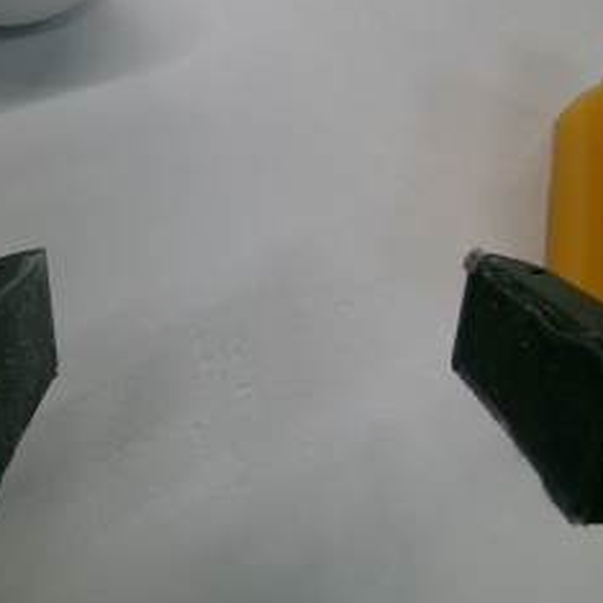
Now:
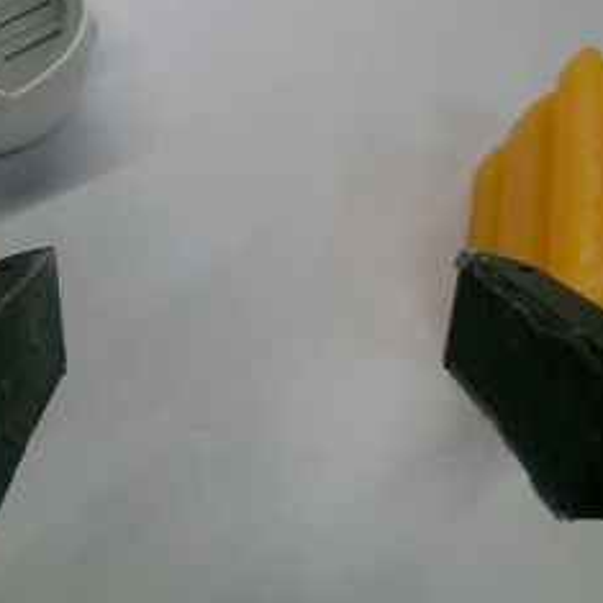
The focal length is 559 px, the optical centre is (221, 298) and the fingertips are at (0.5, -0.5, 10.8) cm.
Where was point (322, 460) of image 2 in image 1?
[394, 435]
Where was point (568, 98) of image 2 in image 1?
out of view
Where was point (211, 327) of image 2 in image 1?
[259, 264]
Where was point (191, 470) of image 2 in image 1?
[232, 439]
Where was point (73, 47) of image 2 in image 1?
out of view
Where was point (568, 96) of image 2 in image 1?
out of view
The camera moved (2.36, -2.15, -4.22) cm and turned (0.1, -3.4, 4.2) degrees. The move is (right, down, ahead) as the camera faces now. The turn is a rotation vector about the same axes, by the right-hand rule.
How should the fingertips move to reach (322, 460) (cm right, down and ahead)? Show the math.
Same point in image 1: (394, 435)
Lens distortion: small
Corrected for the turn = (394, 435) rotated by (-0.1, 3.4, -4.2) degrees = (441, 424)
Parallax in x = 441 − 322 = 119 px
Pixels from centre = 441 − 221 = 220 px
Depth = (focal length × move right − pixels from centre × move ahead) ÷ parallax = (559 × 2.36 − 220 × (-4.22)) ÷ 119 = (1319.24 − (-928.4)) ÷ 119 = 2247.64 ÷ 119 = 18.9 cm
Right of the camera = (x − centre x) × depth ÷ focal length = (322 − 221) × 18.9 ÷ 559 = 3.4 cm
Down from the camera = (y − centre y) × depth ÷ focal length = (460 − 298) × 18.9 ÷ 559 = 5.5 cm
From the fingertips = (right, down, depth) − fingertips = (3.4, 5.5, 18.9) − (0.5, -0.5, 10.8) = (2.9, 6.0, 8.1) cm
Would the fingertips close on that exact spot? no
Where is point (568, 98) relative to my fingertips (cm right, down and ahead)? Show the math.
Same point in image 1: out of view, so can't triangulate
Estimated depth ≈ 19.3 cm
Right of the camera ≈ 12.1 cm
Down from the camera ≈ -7.0 cm
From the fingertips = (right, down, depth) − fingertips = (12.1, -7.0, 19.3) − (0.5, -0.5, 10.8) = (11.6, -6.5, 8.5) cm
Would the fingertips close on that exact spot? no
